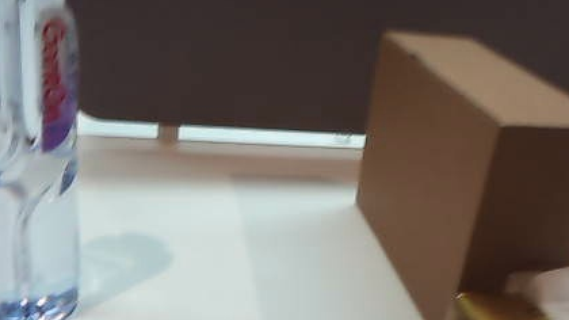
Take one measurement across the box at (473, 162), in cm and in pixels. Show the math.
True size ≈ 21.4 cm
Endpoints: (417, 307), (513, 62)
Size in the image = sqrt((513 - 417)^2 + (307 - 62)^2) = 263 px
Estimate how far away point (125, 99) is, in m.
0.652
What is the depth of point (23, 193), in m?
0.355
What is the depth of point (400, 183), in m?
0.516
